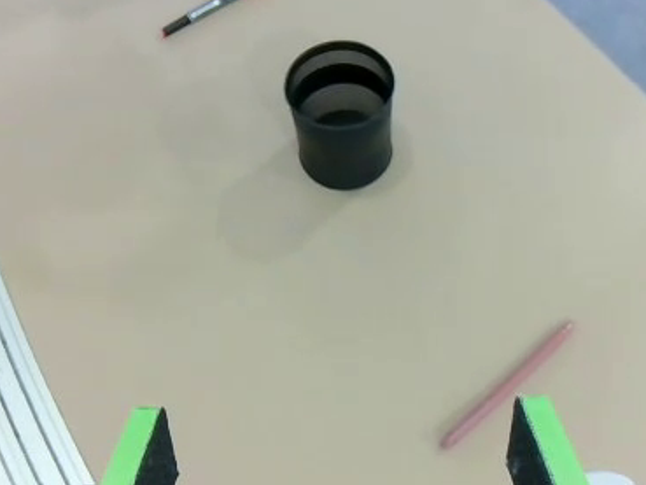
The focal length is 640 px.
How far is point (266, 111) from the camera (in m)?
0.576
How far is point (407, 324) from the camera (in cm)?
48.9
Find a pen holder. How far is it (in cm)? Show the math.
Position in the image: (340, 81)
Edges: (339, 41), (339, 188)
Size in the image = 188 - 41 = 147 px
Physical size ≈ 12.1 cm
Distance = focal length * physical size / size in the image = 640 * 12.1 / 147 = 52.7 cm
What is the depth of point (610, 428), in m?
0.443
